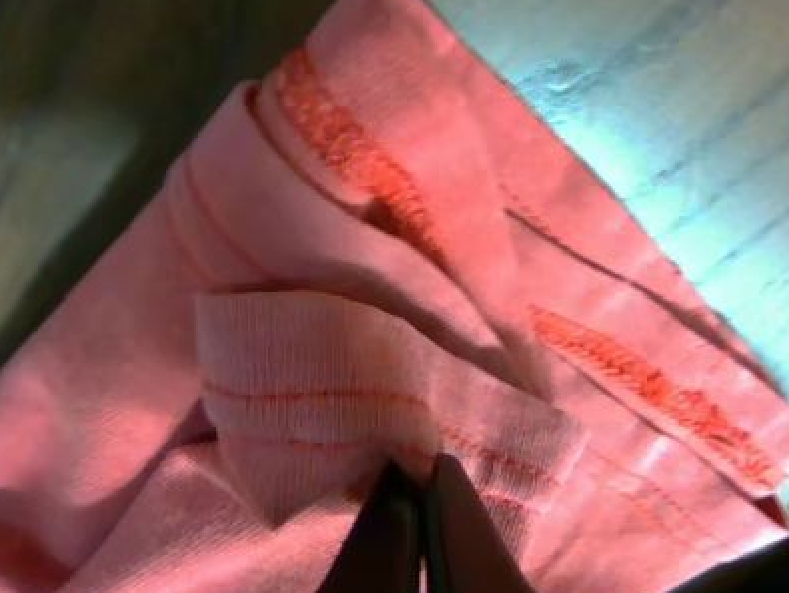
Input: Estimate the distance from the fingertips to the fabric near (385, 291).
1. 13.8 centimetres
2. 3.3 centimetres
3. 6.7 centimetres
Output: 2.
